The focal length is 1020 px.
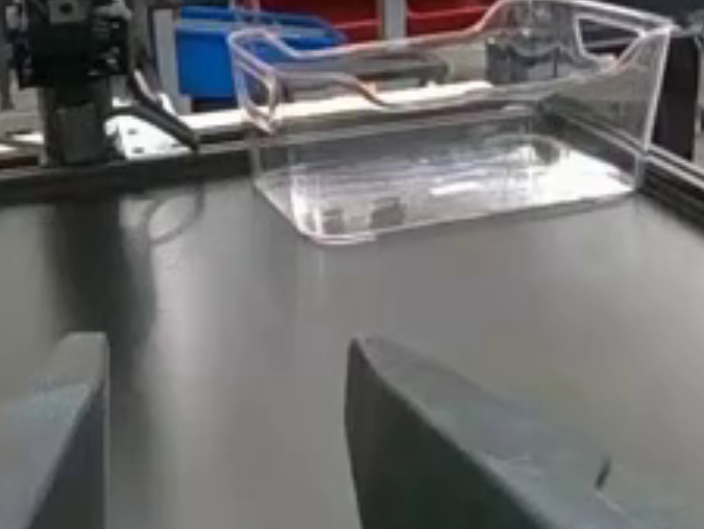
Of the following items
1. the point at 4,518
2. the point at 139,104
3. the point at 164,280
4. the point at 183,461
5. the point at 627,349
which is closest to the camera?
the point at 4,518

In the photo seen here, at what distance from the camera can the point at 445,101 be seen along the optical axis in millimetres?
691

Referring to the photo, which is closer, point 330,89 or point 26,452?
point 26,452

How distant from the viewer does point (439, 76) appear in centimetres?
73.8

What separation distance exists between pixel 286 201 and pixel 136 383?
23.0 cm

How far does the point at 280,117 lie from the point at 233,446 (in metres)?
0.288

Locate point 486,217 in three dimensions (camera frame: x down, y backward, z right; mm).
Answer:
(-31, -688, 83)

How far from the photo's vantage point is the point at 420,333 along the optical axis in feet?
1.752

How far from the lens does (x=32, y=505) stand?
2.56 inches

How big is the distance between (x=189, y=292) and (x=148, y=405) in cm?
12.7

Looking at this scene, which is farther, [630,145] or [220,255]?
[630,145]

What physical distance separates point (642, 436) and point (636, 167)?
316 mm

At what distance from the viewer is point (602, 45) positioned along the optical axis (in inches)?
30.87

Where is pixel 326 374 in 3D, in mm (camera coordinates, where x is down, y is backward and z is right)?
(52, -496, -14)

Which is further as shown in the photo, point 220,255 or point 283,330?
point 220,255

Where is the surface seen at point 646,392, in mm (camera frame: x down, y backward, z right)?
(55, -482, 124)

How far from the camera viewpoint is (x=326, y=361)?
50.5 centimetres

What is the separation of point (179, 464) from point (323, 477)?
5.9 centimetres

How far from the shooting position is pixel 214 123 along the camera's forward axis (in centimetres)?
83.7

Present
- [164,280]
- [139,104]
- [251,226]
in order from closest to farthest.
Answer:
[164,280] < [251,226] < [139,104]

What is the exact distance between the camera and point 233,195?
74.2 centimetres

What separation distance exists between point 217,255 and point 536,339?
20.8cm

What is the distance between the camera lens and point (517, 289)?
1.907 feet
